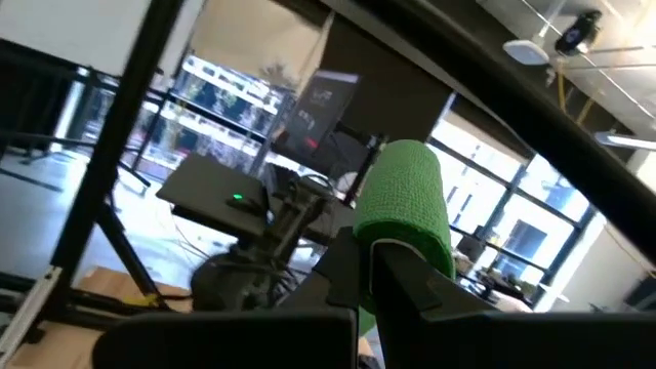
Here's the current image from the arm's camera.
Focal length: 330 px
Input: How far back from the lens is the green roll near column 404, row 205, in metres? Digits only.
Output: 0.099
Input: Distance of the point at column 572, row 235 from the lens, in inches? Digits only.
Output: 162.2
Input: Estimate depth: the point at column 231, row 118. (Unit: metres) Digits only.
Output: 3.153
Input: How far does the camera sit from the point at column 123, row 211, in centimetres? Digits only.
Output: 246.1
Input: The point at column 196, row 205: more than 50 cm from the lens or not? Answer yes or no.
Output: yes
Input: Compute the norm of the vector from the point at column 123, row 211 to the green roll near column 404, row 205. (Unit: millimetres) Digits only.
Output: 2859
